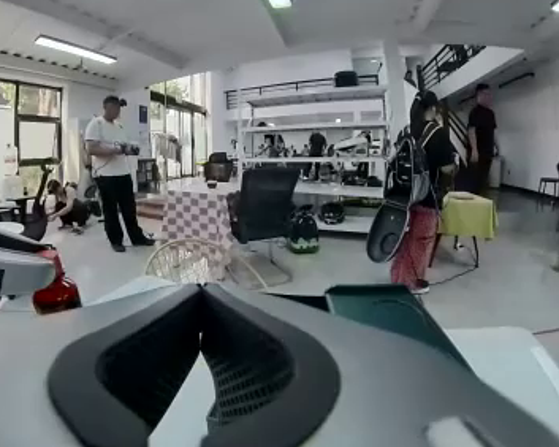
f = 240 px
does the surface at <200, 116> sit further than 8.3 metres away from the lens no
does the surface at <146, 240> sit further than 5 metres away from the lens no
does the surface at <159, 64> sit further than 2 metres away from the lens yes
does the surface at <27, 301> sit further than 0.6 metres away from the lens yes
does the surface at <396, 16> sit further than 2 metres away from the lens yes
What is the depth value of the surface at <24, 15>? Use metres. No need to be exact. 1.0
How far away does the surface at <67, 2> sit from the point where this was shot? Use metres. No need to be exact. 1.2
Work out how far the surface at <159, 64> is from the surface at <146, 240>. Use metres. No need to be exact. 3.3
